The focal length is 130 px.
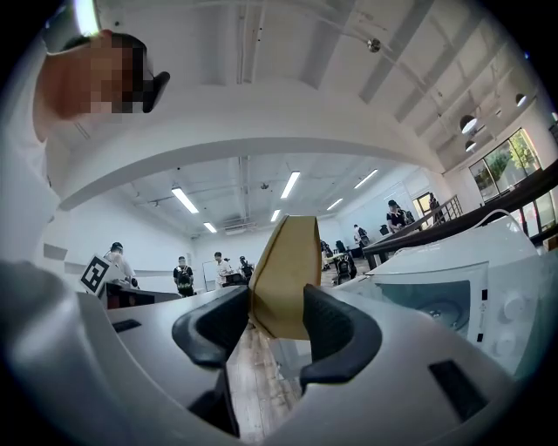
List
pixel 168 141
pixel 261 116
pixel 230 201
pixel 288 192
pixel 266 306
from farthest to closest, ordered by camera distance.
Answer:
1. pixel 230 201
2. pixel 288 192
3. pixel 261 116
4. pixel 168 141
5. pixel 266 306

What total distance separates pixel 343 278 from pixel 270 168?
3.598 m

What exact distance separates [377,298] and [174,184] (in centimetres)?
406.4

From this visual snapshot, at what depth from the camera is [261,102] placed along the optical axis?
4.054 feet

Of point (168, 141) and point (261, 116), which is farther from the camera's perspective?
point (261, 116)

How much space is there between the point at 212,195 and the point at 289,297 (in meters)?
4.349

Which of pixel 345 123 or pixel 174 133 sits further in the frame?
pixel 345 123

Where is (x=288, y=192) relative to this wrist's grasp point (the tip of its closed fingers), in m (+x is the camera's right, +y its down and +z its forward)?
(0.328, -0.876, 3.600)

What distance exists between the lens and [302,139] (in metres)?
1.200

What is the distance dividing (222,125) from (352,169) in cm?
547.7

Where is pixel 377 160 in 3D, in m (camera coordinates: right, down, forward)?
(3.890, -2.319, 4.093)

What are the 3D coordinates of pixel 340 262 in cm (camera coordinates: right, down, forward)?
(159.1, 105.0, 303.7)

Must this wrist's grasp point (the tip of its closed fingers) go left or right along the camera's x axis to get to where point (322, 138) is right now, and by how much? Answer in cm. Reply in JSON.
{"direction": "right", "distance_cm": 48.8}

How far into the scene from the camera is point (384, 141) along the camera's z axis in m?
1.621

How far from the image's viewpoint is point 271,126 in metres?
1.130

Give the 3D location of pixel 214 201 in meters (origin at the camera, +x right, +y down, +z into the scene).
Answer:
(-2.097, -0.650, 4.204)

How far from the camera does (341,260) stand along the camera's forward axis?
3.068 m

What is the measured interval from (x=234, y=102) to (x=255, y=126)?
0.531 m

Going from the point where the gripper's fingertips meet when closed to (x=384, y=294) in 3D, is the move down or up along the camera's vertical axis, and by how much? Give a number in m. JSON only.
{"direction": "down", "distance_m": 0.200}

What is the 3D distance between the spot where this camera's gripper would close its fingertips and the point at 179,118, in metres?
1.708

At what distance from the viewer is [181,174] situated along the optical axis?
2.702 meters

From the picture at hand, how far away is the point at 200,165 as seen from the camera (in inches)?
105.32

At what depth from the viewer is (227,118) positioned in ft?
3.490

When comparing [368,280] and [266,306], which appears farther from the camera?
[368,280]

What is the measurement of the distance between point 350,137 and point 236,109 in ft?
4.565

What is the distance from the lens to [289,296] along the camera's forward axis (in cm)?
9.5

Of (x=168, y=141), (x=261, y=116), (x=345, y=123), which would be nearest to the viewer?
(x=168, y=141)
